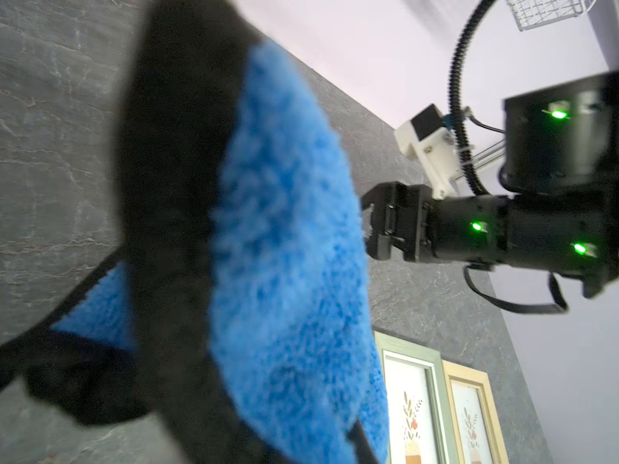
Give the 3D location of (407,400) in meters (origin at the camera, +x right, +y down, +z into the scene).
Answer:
(0.121, 0.195, 0.333)

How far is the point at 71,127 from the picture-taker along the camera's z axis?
0.668 feet

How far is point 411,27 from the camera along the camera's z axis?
1.572 ft

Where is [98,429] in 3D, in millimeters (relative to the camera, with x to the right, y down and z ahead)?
(-134, 117, 158)

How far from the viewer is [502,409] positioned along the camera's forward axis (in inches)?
20.13

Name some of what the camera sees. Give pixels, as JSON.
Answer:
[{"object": "blue plush cloth", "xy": [285, 260]}]

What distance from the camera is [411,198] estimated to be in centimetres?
23.2

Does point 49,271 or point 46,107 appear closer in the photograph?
point 49,271

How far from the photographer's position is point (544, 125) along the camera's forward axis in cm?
15.0

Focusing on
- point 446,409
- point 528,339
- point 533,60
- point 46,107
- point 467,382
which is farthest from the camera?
point 528,339

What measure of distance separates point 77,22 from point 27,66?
73 mm

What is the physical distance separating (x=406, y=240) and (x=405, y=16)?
1.437 feet

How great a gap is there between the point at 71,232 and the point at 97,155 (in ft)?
0.220

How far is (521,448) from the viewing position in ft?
1.668

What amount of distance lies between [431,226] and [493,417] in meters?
0.414

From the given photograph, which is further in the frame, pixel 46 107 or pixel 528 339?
pixel 528 339

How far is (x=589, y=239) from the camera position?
0.540ft

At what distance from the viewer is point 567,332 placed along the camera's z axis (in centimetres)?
61.1
